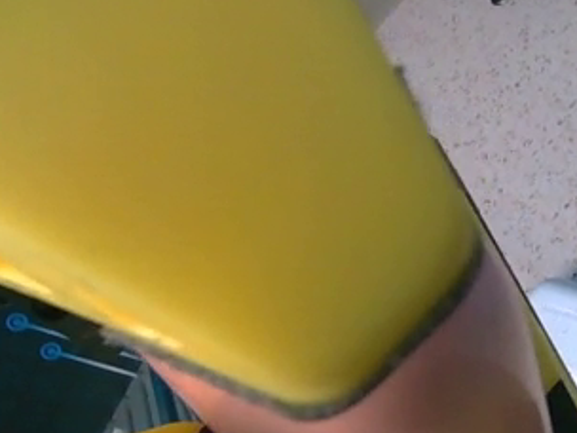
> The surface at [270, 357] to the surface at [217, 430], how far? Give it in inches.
approximately 0.9 inches
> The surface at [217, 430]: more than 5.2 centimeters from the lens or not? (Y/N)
Y
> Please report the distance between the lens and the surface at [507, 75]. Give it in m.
approximately 0.434 meters
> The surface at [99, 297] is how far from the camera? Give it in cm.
approximately 4.9 centimeters
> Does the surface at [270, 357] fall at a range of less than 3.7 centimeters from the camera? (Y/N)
N
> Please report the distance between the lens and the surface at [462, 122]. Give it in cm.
approximately 45.7 centimeters
